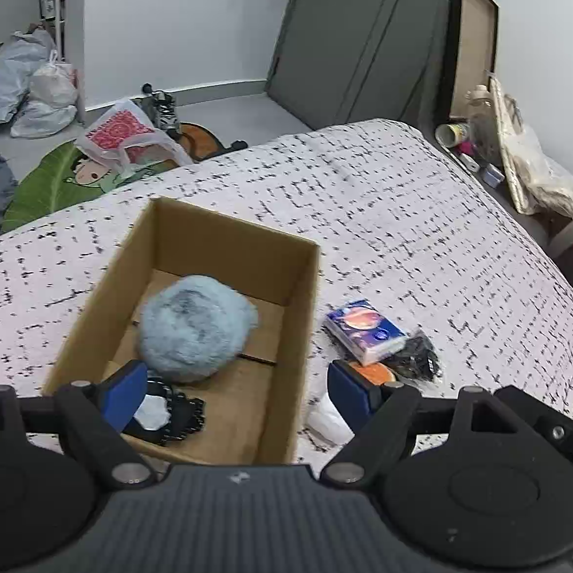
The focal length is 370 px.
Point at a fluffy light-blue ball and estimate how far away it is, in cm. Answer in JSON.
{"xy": [195, 328], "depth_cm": 27.1}
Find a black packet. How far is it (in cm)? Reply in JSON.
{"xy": [419, 350], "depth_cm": 32.5}
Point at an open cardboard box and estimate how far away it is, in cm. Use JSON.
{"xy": [307, 305], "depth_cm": 28.3}
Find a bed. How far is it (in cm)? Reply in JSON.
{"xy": [389, 206], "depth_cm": 49.8}
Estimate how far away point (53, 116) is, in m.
1.119
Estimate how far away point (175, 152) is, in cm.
111.5
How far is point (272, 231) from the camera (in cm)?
30.7
